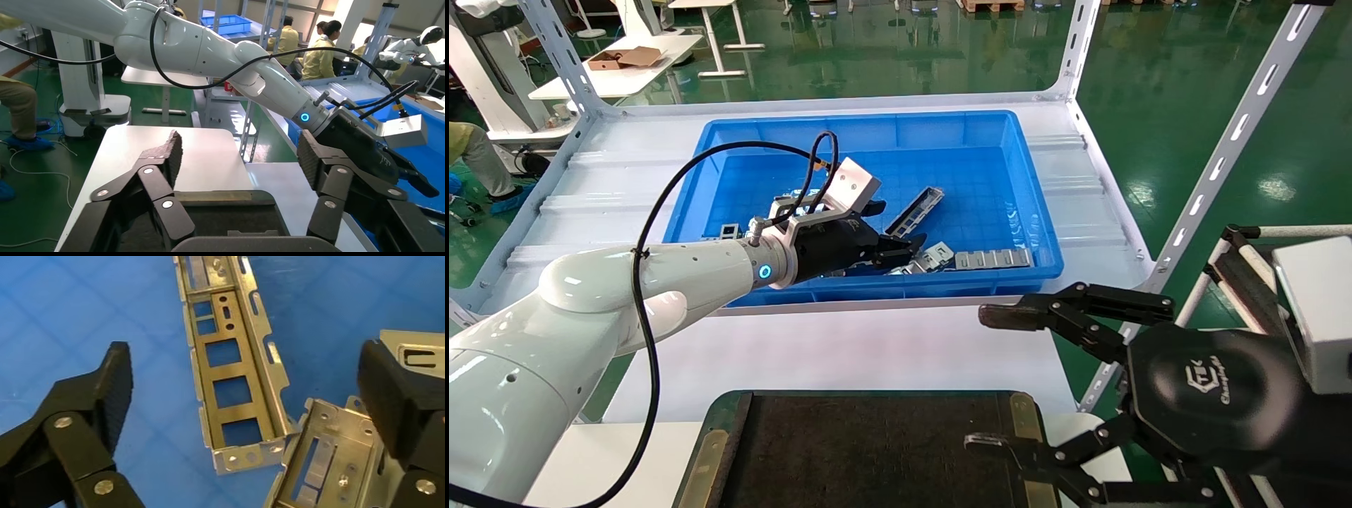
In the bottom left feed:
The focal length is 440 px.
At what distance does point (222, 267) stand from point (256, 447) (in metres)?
0.10

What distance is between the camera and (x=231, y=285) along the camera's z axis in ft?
0.69

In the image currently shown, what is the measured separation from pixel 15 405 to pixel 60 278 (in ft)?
0.26

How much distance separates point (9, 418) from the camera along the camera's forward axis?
20.2 centimetres

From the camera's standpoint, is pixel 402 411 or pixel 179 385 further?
pixel 179 385

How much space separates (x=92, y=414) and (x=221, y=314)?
0.347 ft

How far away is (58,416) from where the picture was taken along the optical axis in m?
0.12

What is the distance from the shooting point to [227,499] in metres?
0.17

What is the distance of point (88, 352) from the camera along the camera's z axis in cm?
21.7

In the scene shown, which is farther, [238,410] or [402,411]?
[238,410]

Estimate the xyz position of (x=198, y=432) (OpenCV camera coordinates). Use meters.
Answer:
(-0.010, 0.021, 0.191)

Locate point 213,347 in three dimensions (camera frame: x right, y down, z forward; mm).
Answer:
(-5, -16, 205)

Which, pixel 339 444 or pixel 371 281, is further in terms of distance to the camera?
pixel 371 281

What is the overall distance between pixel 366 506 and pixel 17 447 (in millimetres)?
111

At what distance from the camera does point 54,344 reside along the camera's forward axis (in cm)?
22.1

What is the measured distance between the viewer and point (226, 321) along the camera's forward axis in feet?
0.68

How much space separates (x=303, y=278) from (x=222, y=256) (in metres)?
0.04

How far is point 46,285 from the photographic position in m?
0.24

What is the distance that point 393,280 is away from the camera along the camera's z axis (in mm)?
222

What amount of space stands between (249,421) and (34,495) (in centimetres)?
9.6

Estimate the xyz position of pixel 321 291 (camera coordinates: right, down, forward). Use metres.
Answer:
(0.050, -0.046, 0.222)
